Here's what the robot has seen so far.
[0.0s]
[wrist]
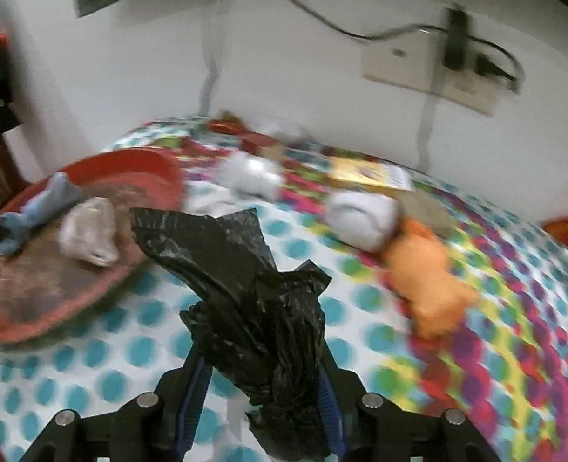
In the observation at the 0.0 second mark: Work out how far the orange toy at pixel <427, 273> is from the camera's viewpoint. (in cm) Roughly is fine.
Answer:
17
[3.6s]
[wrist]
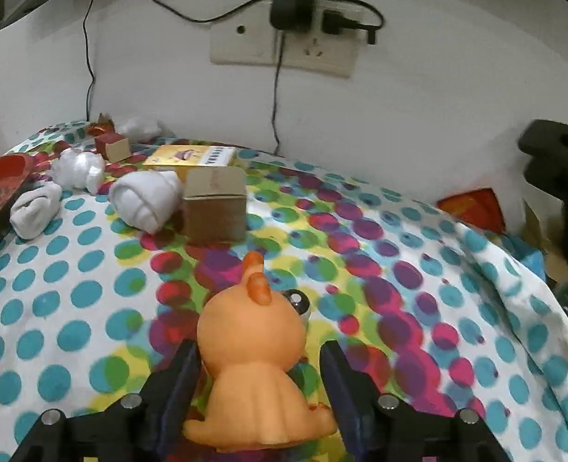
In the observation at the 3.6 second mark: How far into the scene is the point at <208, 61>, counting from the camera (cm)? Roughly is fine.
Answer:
31
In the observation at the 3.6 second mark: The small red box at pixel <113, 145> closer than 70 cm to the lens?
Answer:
yes
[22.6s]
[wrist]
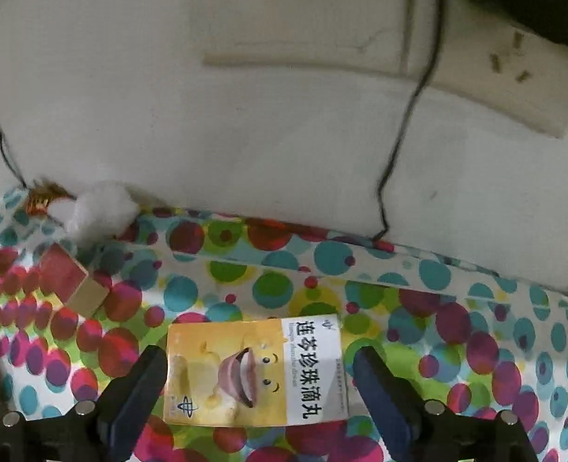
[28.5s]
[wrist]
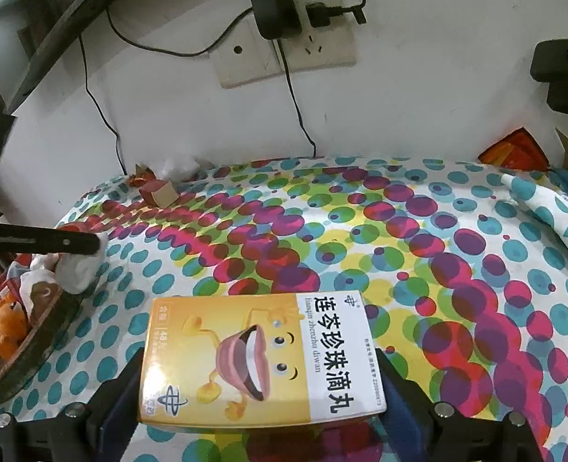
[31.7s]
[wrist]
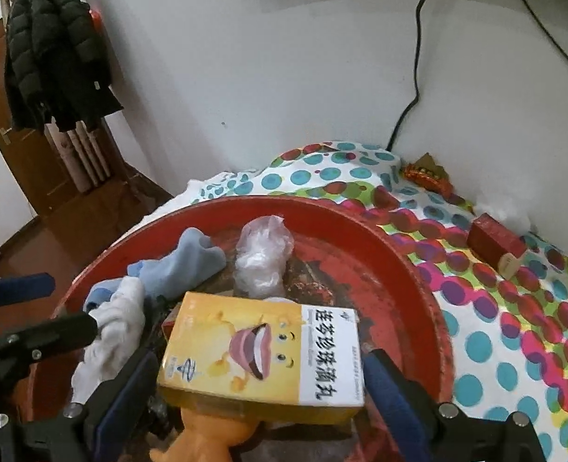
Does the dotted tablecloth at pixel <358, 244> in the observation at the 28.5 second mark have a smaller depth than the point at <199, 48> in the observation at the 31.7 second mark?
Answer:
yes
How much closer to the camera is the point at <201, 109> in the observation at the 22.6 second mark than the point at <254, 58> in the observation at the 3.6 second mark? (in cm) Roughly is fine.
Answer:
15
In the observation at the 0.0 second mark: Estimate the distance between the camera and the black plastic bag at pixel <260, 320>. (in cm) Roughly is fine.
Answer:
10
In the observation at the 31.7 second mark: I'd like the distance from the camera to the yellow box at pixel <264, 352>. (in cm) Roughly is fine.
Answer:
11
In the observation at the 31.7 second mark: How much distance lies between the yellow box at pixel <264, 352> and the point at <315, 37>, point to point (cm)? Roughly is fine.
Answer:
41
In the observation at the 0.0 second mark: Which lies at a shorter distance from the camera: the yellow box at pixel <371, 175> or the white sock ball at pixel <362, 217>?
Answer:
white sock ball
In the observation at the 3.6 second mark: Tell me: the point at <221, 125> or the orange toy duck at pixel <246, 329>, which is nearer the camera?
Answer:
orange toy duck at pixel <246, 329>
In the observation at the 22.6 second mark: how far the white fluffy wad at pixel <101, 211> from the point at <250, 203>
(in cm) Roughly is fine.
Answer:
11
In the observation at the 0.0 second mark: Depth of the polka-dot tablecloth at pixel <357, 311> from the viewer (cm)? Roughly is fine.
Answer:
20
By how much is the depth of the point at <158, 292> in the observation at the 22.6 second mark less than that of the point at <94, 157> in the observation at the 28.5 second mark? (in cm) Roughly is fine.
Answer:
34
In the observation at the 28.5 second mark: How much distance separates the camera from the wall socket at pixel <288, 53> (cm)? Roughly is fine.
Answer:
27
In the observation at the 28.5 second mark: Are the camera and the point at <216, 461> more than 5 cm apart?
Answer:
yes
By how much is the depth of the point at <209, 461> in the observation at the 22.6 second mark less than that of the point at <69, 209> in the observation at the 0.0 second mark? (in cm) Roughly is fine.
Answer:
21
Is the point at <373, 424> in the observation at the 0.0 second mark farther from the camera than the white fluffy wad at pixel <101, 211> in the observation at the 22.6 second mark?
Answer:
no
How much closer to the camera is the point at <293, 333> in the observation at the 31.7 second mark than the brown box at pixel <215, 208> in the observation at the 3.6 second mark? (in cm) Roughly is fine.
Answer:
7
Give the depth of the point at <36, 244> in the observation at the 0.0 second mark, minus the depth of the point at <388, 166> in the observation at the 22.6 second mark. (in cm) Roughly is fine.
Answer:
13
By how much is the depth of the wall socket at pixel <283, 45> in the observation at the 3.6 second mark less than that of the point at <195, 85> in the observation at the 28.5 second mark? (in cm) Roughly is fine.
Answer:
7
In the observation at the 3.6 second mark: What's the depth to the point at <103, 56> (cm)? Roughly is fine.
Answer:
34
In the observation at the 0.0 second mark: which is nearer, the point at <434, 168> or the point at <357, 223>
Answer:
point at <357, 223>
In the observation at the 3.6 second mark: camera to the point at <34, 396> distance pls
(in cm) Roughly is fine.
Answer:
9
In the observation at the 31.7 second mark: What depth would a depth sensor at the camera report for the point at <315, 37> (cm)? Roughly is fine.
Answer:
34
